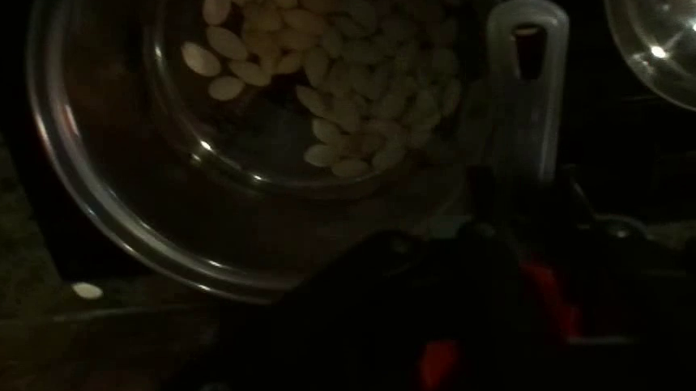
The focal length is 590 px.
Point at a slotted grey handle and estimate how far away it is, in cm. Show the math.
Position in the image: (528, 96)
Edge pixels: (493, 90), (562, 90)
Size in the image = 562 - 493 = 69 px
Real size ≈ 1.9 cm
Depth = focal length * real size / size in the image = 590 * 1.9 / 69 = 16.2 cm
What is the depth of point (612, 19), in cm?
24.4
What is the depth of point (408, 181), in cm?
32.2
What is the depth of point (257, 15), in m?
0.293
